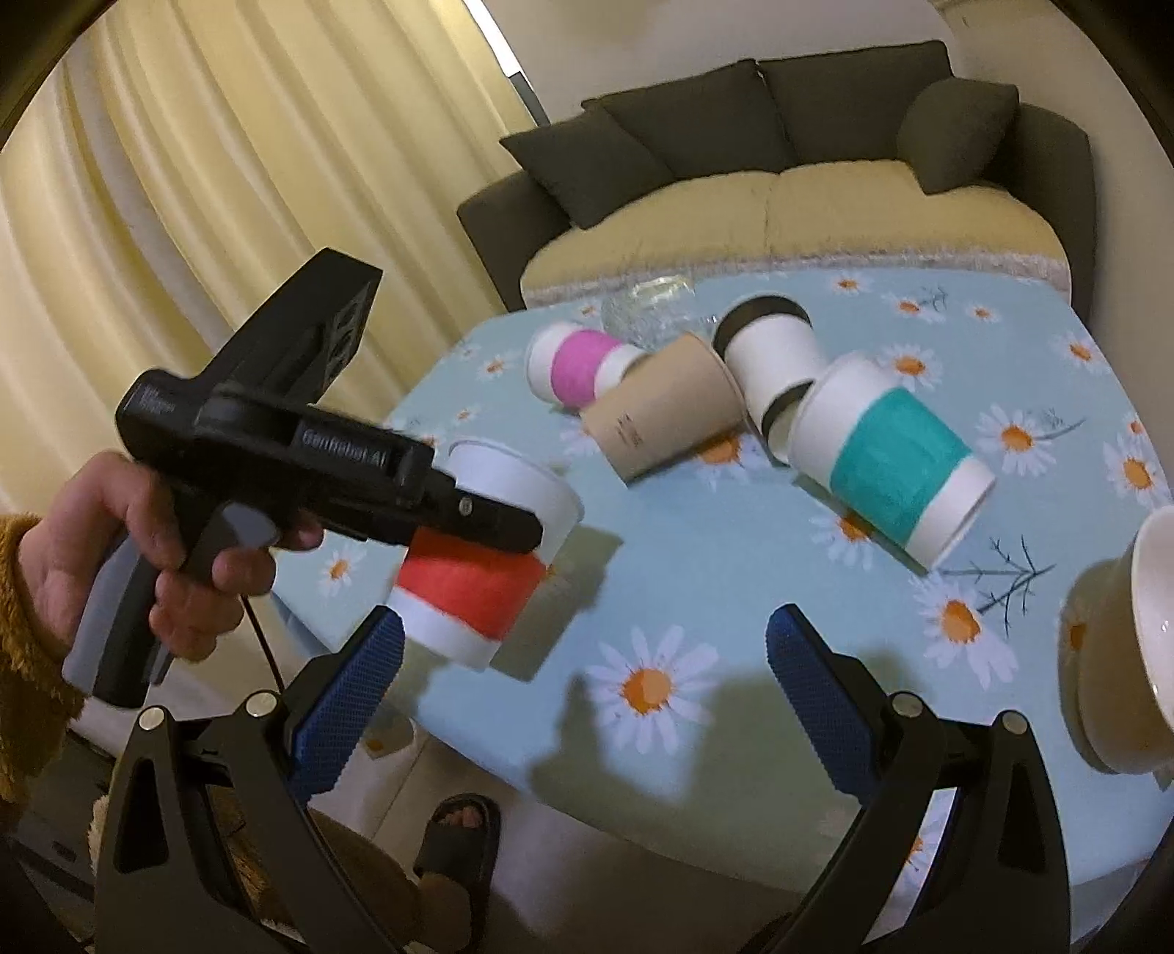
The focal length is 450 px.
Q: Suppose this photo were printed on window glass so it reads correctly from indoors. Seen from outdoors, is the teal-banded cup located at [866, 439] to the right or left of the brown cup located at [679, 398]?
A: Left.
Q: Suppose the frame gets spun around a half turn. Would the brown cup located at [679, 398] then be to the right or left of the teal-banded cup located at [866, 439]?
A: Right.
